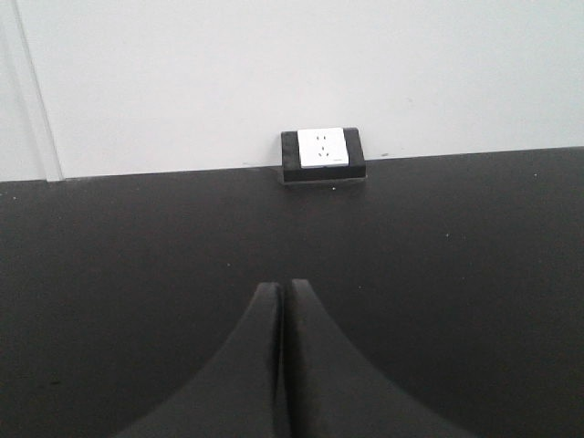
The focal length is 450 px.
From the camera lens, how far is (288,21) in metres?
0.778

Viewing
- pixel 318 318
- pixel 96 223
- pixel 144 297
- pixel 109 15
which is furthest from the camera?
pixel 109 15

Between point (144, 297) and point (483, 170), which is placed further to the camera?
point (483, 170)

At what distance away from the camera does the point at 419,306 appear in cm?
47.8

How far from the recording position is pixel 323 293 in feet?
1.666

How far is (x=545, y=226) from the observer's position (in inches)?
24.28

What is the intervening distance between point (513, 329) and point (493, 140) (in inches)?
21.28

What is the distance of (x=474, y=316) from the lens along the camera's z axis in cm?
45.9

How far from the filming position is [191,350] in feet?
1.435

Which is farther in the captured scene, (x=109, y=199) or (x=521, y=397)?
(x=109, y=199)

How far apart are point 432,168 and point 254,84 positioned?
1.184 ft

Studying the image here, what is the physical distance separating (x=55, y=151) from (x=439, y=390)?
779 millimetres

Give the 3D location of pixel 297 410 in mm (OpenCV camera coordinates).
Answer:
(4, 44, 95)

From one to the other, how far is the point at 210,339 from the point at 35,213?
1.520ft

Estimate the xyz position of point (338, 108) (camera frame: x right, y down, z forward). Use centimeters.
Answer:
(11.0, -16.9, 84.6)

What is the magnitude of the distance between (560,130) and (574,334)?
0.585 metres

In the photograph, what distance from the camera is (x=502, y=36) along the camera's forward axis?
0.799 m

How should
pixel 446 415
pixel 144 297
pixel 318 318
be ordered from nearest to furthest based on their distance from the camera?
pixel 318 318
pixel 446 415
pixel 144 297

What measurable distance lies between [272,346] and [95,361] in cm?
40.9

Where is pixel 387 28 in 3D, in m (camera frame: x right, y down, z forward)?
(0.186, -0.295, 0.788)

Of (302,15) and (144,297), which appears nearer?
(144,297)

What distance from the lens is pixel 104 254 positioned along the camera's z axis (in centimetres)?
61.3

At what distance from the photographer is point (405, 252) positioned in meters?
0.575
